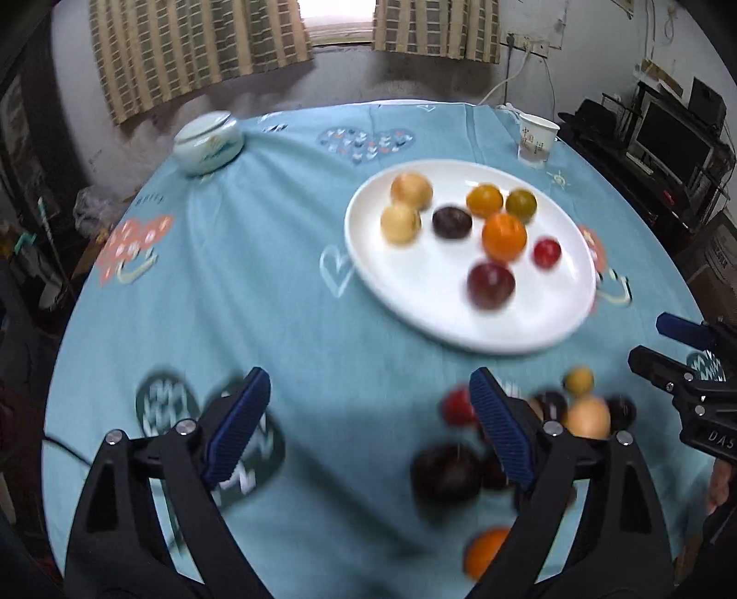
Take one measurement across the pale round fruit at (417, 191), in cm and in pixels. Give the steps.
True size ≈ 4.5 cm
Endpoints: (392, 183), (432, 196)
Size in the image = √((432 − 392)² + (196 − 183)²) = 42 px
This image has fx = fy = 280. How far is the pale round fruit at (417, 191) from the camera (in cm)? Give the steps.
Distance = focal length × true size / size in the image = 280 × 4.5 / 42 = 30.0 cm
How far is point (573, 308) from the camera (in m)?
0.202
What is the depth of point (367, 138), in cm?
43.3
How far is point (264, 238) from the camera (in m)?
0.290
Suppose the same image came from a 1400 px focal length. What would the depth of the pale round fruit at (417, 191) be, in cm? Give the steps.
Distance = focal length × true size / size in the image = 1400 × 4.5 / 42 = 150.0 cm
